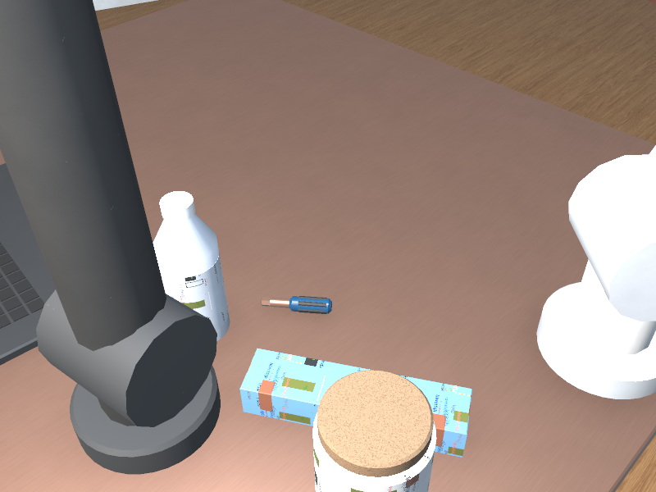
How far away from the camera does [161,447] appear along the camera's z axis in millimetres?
579

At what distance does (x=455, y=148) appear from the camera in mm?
974

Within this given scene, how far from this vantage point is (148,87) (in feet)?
3.681

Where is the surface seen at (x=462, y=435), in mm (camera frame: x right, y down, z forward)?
(114, 160, 583)

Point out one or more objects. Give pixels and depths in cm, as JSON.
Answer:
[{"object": "bottle", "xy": [191, 260], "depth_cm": 63.0}]

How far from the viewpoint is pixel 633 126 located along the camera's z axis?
7.358 ft

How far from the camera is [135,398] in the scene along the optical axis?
525 mm

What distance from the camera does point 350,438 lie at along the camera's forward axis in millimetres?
470

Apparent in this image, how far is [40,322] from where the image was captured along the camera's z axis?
55.9 cm

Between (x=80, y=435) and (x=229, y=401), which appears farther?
(x=229, y=401)

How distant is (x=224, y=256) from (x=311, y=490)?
1.040ft

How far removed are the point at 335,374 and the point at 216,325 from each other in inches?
5.59

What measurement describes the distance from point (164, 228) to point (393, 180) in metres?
0.380

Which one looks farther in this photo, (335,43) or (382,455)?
(335,43)

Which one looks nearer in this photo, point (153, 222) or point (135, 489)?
point (135, 489)

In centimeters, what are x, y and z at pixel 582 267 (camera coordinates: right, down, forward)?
(29.0, 2.5, 78.6)

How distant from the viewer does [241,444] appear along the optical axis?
0.618m

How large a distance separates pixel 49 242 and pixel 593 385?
0.488 metres
